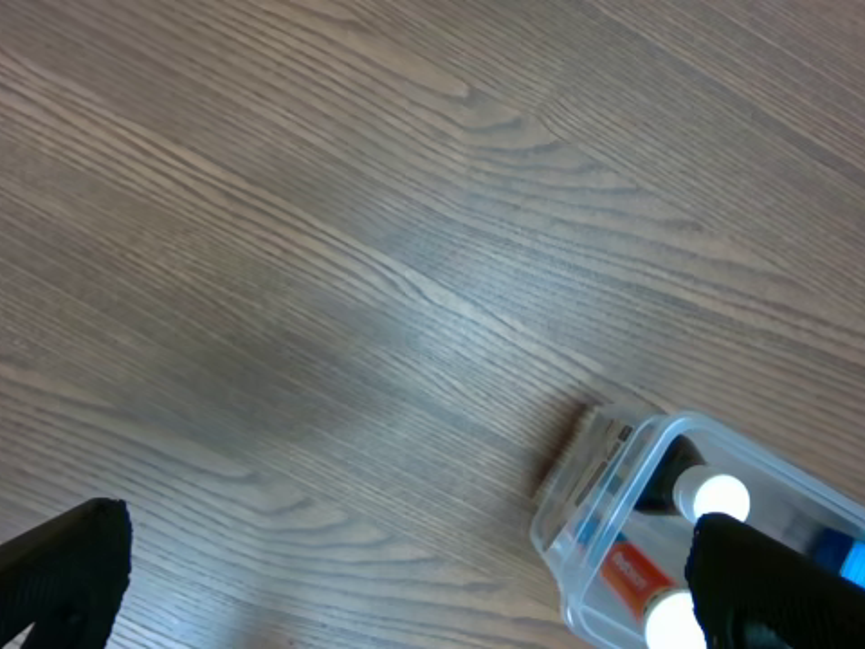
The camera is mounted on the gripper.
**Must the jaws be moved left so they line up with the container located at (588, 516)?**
No.

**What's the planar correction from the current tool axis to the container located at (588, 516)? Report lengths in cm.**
Right: 10 centimetres, then down: 17 centimetres.

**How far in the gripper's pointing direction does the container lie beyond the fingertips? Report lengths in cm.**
18 centimetres.

